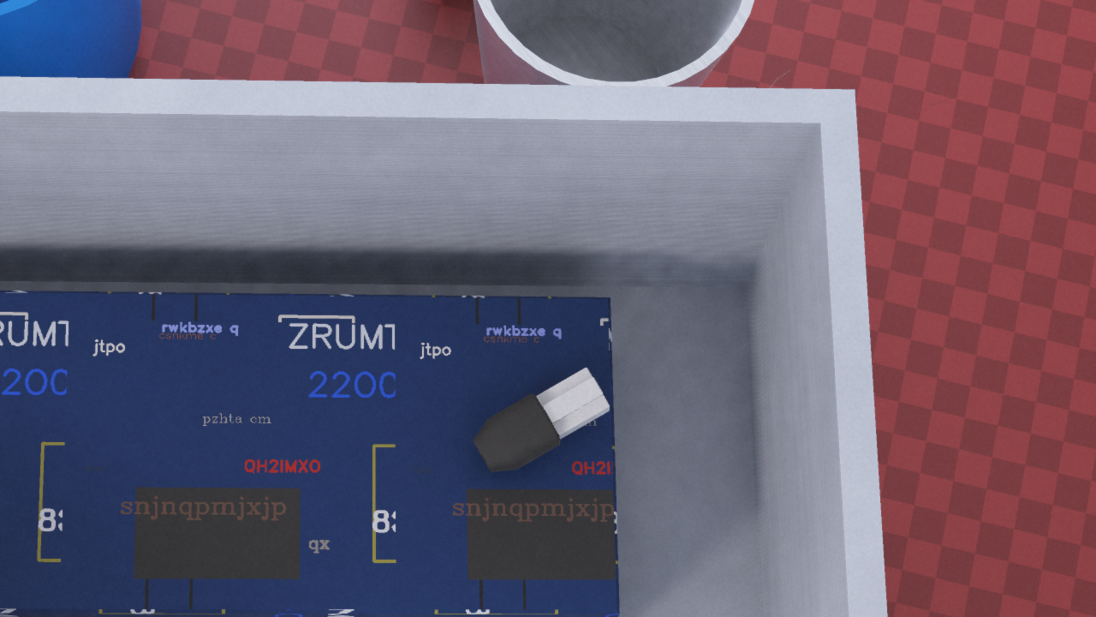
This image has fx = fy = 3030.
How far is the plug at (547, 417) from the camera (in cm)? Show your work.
Actual span ≈ 3.4 cm
Opposite edges: (481, 456), (600, 387)
Span in pixels = √((600 − 481)² + (456 − 387)²) = 138 px
Depth = focal length × actual span ÷ span in pixels = 3030 × 3.4 ÷ 138 = 74.7 cm
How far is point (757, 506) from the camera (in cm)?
81.0
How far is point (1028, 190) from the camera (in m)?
0.854
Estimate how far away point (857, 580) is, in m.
0.687
